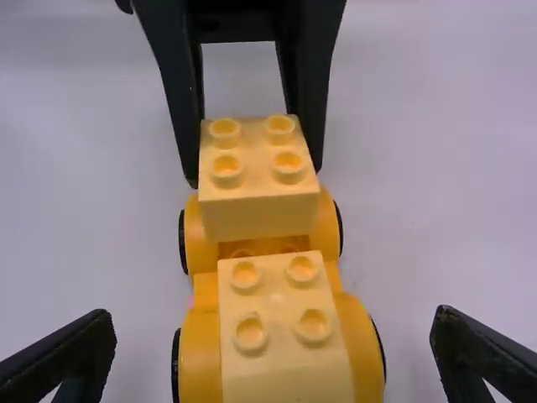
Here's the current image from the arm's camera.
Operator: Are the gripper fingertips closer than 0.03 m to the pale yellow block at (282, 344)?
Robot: yes
